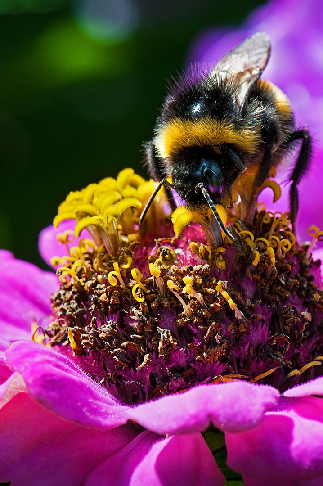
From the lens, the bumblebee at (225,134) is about 7 centimetres away.
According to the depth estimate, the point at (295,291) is 8 centimetres from the camera.
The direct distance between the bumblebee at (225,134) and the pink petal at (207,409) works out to 2 centimetres.
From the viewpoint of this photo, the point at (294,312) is 8 centimetres away.
